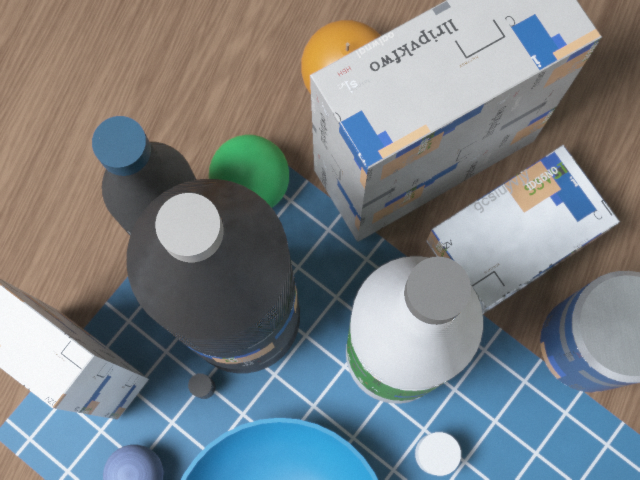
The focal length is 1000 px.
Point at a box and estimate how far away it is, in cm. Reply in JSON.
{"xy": [62, 358], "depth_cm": 58.1}
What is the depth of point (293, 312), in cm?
66.4
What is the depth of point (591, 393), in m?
0.756
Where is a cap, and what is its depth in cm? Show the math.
Pixel: (201, 386)
Opposite edges: (189, 380), (214, 392)
Span in pixels = √((214 − 189)² + (392 − 380)²) = 28 px
True span ≈ 2.1 cm
Depth = focal length × true span / span in pixels = 1000 × 2.1 / 28 = 75.0 cm
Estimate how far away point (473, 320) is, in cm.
56.2
